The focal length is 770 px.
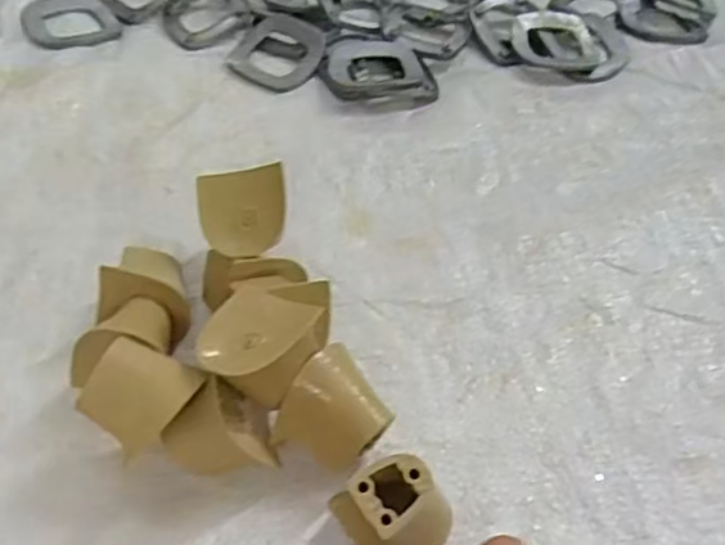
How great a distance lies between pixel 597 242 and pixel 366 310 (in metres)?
0.142

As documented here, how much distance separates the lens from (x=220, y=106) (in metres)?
0.509

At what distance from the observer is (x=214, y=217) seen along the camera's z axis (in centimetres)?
38.3

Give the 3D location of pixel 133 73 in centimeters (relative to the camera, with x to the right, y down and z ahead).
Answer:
(-15.5, -13.4, 52.1)

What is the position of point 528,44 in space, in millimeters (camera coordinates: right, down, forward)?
(119, -163, 552)

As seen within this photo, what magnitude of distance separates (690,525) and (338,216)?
241 millimetres

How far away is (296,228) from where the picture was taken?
44.6 centimetres

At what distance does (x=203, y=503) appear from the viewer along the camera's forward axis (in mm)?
336

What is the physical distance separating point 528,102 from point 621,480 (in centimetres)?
27.0

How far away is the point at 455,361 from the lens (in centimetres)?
38.7

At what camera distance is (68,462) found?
0.346 m

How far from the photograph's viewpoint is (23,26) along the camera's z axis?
0.537 meters

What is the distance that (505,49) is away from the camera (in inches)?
21.69

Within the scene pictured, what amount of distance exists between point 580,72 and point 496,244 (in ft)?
0.595

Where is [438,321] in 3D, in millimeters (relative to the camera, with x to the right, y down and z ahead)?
(40, 26, 402)

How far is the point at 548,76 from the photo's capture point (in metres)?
0.547

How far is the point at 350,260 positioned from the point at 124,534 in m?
0.182

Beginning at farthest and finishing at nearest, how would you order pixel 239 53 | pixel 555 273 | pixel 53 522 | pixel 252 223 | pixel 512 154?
pixel 239 53, pixel 512 154, pixel 555 273, pixel 252 223, pixel 53 522

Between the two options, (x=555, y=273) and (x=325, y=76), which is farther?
(x=325, y=76)

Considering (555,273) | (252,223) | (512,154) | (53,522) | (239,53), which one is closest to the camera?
(53,522)

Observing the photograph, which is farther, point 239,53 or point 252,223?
point 239,53

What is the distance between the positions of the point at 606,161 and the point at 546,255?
98mm
